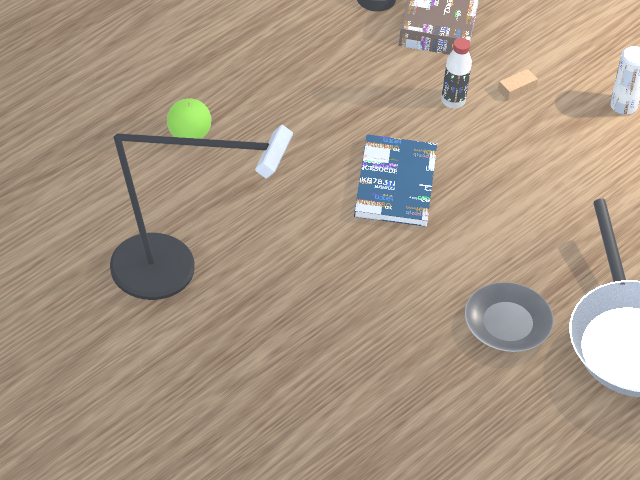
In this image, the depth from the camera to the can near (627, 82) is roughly 3.75m.
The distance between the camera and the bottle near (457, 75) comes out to 3.73m.
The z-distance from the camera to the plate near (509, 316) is 3.47m.
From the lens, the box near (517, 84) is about 3.81m away.
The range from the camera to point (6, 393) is 3.31m.
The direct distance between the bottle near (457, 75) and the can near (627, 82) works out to 0.31m.
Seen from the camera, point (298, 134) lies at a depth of 3.73m.
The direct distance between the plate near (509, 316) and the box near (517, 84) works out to 0.55m.
